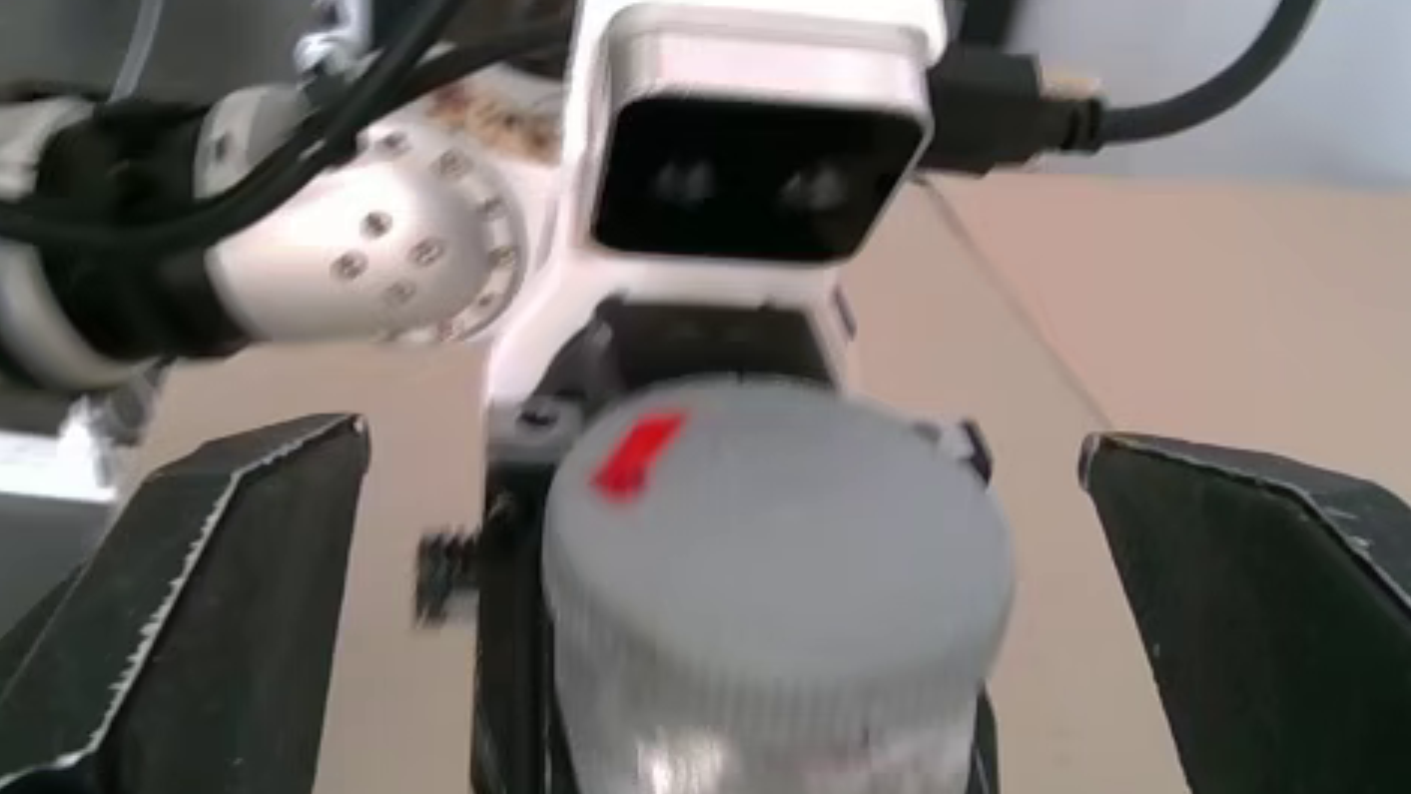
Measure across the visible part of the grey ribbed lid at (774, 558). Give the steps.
True span ≈ 4.2 cm
Edge pixels: (548, 502), (1005, 616)
Span in the image = √((1005 − 548)² + (616 − 502)²) = 471 px
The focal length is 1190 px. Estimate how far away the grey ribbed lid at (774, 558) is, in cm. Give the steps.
Distance from the camera = focal length × true span ÷ span in the image = 1190 × 4.2 ÷ 471 = 10.6 cm
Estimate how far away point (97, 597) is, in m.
0.066
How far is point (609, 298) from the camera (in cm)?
17.9
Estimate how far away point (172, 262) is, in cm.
25.5
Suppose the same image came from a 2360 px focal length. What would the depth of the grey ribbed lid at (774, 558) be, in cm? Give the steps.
Distance from the camera = focal length × true span ÷ span in the image = 2360 × 4.2 ÷ 471 = 21.0 cm
